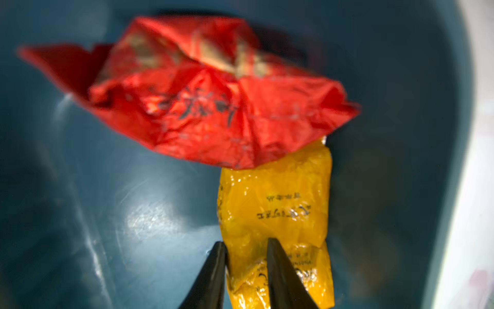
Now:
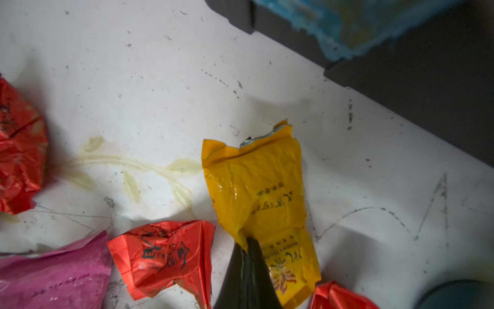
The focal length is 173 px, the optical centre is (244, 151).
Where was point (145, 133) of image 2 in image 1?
out of view
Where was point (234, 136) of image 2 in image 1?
out of view
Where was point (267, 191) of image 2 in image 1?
moved
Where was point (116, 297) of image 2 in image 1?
out of view
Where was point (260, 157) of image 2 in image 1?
moved
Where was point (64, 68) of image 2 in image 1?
out of view
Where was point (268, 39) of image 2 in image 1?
out of view
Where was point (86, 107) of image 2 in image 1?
out of view
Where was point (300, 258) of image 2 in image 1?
moved
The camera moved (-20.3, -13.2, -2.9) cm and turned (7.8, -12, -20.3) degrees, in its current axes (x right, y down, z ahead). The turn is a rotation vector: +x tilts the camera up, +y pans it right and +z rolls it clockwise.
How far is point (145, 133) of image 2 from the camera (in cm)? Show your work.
Match in image 1: out of view, so can't triangulate
Depth by eye ≈ 13.4 cm
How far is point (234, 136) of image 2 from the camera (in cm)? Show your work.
Match in image 1: out of view, so can't triangulate
Depth by eye ≈ 12.9 cm
